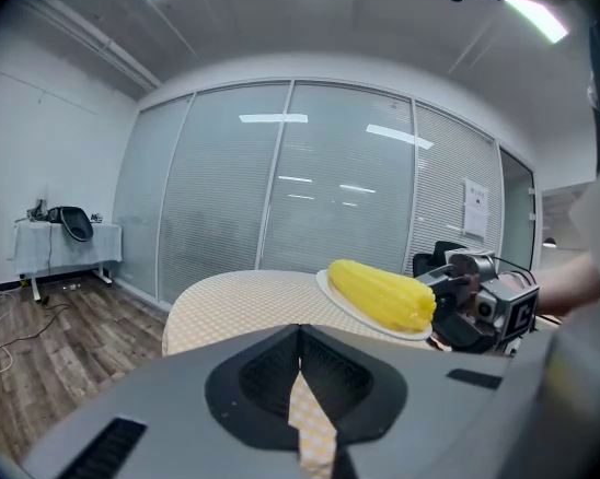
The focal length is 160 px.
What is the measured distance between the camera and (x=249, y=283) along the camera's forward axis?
0.690 meters

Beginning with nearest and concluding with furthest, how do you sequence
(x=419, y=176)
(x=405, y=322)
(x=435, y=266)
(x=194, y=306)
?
(x=405, y=322), (x=194, y=306), (x=435, y=266), (x=419, y=176)

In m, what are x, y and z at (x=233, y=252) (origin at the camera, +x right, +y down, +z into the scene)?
(-0.530, 0.099, 1.260)

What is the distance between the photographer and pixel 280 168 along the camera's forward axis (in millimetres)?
1223

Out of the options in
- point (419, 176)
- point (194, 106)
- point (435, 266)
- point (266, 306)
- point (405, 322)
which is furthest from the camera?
point (194, 106)

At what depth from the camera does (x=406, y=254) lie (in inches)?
44.13

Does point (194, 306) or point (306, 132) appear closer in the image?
point (194, 306)

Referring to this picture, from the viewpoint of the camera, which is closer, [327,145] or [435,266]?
[435,266]

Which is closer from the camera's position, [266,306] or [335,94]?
[266,306]

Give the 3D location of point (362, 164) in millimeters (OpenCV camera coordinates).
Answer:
(479, -572, 1162)

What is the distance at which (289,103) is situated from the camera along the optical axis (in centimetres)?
121.0

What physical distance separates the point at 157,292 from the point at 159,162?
1.372m

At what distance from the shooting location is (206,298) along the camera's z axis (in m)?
0.464

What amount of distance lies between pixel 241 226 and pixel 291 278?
2.059 ft

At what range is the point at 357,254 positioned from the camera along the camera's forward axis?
3.849ft

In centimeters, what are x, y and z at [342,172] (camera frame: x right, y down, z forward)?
(31.7, -50.6, 117.9)

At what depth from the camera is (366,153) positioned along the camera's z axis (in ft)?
3.800

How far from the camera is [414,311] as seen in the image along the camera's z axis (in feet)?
0.349

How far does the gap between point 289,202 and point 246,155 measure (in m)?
0.548

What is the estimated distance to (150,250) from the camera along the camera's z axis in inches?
52.94

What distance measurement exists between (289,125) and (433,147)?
4.024 ft

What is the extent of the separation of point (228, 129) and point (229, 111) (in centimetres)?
22.3

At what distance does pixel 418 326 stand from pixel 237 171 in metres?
1.444
